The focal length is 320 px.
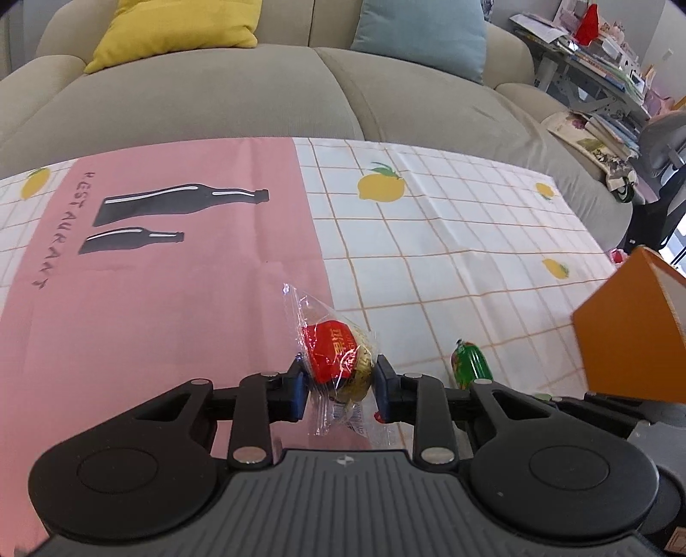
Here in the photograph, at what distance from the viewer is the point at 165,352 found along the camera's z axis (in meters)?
0.181

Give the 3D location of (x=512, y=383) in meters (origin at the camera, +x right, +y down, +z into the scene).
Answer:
(0.133, 0.076, 0.221)

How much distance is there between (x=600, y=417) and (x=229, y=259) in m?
0.275

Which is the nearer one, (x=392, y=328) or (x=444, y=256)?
(x=392, y=328)

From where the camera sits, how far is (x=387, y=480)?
0.053m

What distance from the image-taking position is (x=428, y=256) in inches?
11.19

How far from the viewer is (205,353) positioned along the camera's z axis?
18.8 cm

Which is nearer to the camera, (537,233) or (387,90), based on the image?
(537,233)

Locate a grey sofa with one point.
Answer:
[299, 94]

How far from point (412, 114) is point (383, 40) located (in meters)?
0.477

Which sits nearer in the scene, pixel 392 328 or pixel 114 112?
pixel 392 328

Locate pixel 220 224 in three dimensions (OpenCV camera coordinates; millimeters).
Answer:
(-106, -54, 255)

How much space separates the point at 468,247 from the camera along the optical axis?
0.304m

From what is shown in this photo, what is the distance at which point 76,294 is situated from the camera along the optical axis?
7.20 inches

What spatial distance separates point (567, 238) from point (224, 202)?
1.476 ft

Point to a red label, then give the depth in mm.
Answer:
(338, 360), 129 mm

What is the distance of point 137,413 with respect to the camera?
2.73 inches

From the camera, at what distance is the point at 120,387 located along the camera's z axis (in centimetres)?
15.8

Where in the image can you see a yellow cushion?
[180,30]

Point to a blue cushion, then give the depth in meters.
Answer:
[420,34], 0.722 meters

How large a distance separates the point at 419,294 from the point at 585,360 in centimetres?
19.1
